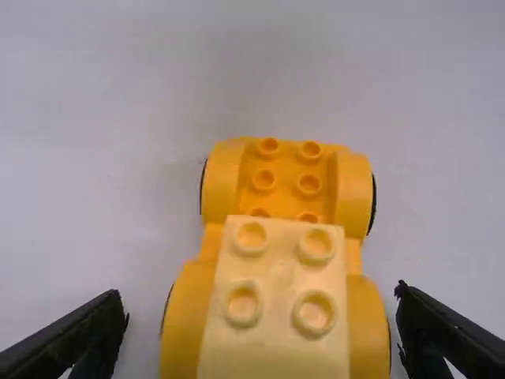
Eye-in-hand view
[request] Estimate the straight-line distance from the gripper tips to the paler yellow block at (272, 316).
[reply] About 0.028m from the paler yellow block at (272, 316).
